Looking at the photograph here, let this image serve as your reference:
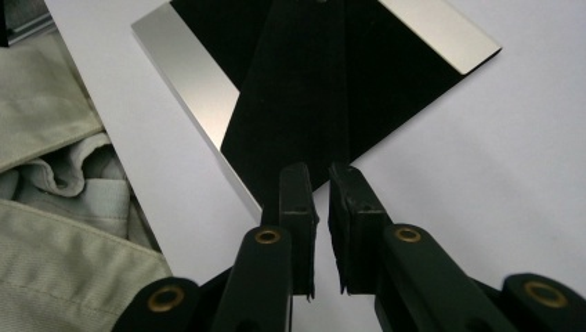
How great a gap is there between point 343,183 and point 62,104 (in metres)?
0.218

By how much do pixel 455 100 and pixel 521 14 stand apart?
72mm

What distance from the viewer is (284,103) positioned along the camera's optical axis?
17.0 cm

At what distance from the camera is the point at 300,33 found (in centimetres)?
18.1

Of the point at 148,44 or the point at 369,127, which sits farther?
the point at 148,44

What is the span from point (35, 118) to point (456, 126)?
25.1 centimetres

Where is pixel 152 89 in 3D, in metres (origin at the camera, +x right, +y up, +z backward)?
(-0.086, 0.047, -0.184)

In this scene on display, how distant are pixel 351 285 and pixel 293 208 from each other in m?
0.025

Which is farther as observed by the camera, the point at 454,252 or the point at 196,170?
the point at 196,170

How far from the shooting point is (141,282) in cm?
18.4

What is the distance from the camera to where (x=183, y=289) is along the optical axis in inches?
2.22

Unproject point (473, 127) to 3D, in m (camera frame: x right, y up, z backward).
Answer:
(0.096, 0.020, -0.159)

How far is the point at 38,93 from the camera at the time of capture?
19.9 centimetres

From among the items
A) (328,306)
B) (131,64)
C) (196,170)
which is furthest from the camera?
(131,64)

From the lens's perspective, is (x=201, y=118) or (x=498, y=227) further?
(x=201, y=118)

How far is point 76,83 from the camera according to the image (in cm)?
24.9

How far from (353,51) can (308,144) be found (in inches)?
2.45

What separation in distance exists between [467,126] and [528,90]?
41 mm

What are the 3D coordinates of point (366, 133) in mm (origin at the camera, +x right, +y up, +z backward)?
(40, 17, -160)

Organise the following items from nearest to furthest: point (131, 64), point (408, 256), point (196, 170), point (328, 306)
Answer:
point (408, 256), point (328, 306), point (196, 170), point (131, 64)

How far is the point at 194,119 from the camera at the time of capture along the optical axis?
6.88 inches

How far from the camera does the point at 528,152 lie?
6.03 inches

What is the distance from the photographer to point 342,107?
0.544 ft
